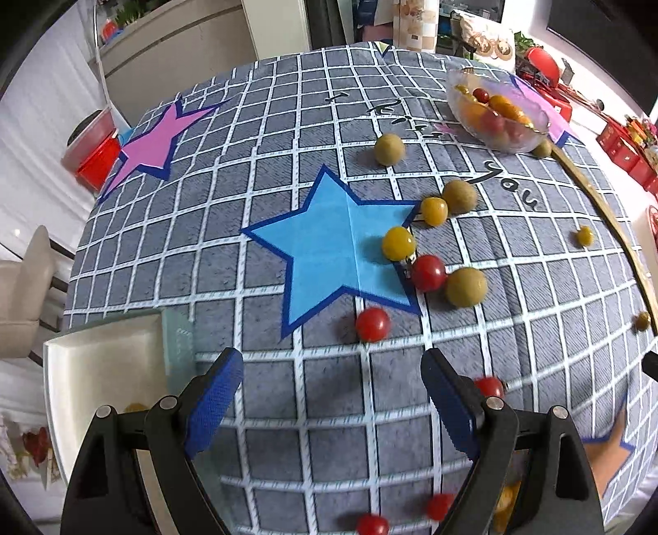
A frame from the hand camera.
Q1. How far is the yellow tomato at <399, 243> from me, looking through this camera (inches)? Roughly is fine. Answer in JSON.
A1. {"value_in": 6}

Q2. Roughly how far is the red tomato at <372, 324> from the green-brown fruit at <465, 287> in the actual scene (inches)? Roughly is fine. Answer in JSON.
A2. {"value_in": 2}

